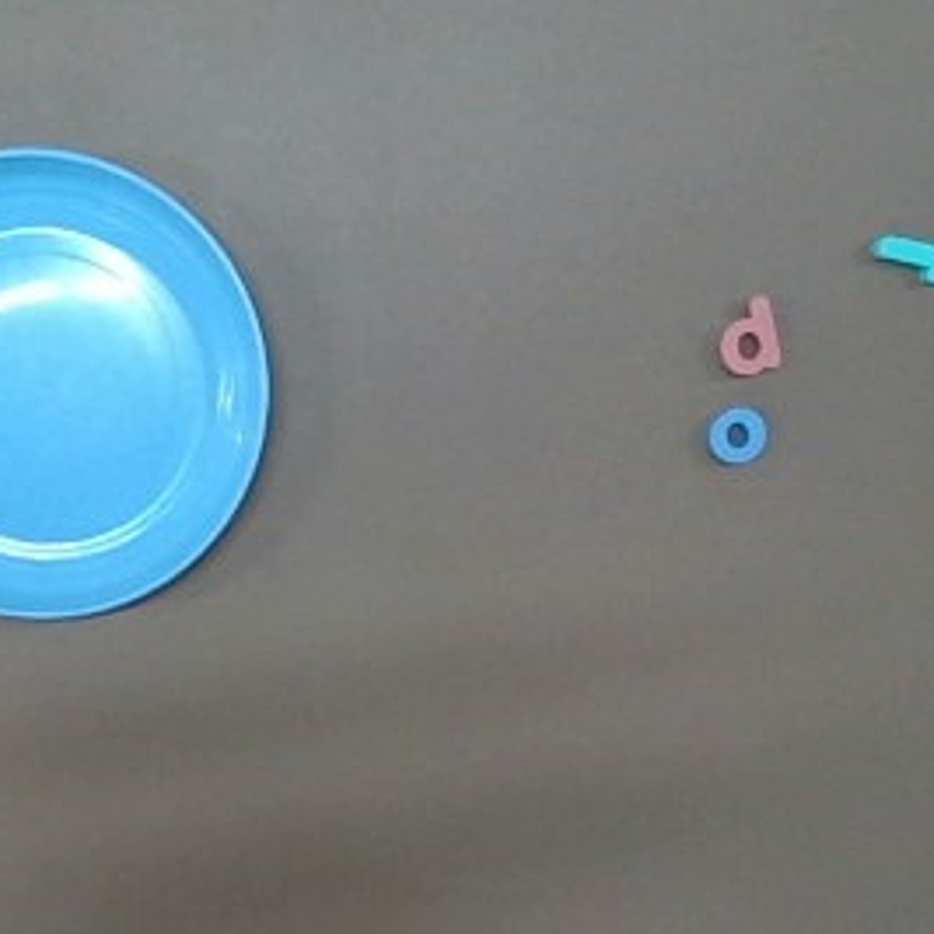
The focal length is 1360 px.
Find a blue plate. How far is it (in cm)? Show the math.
Location: (33, 344)
Opposite edges: (36, 152), (36, 617)
Size in the image = 617 - 152 = 465 px
True size ~ 19.8 cm
Depth = focal length * true size / size in the image = 1360 * 19.8 / 465 = 57.9 cm
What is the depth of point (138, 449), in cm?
59.8
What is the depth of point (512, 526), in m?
0.613
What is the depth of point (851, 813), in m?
0.638
